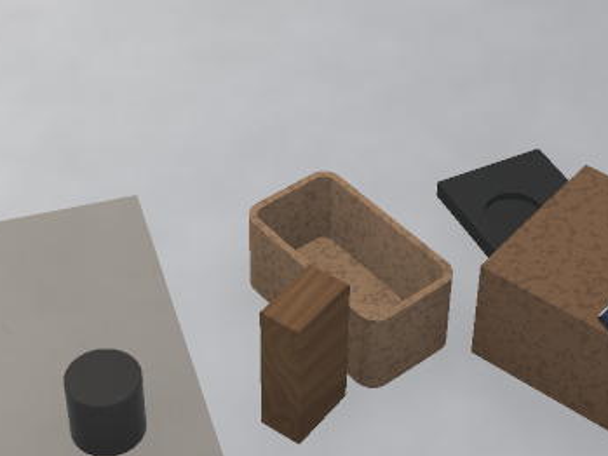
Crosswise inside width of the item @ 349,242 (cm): 5.4
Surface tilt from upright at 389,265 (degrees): 0
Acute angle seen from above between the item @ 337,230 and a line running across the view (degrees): 51
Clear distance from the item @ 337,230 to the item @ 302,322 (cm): 1.1
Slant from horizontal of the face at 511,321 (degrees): 90
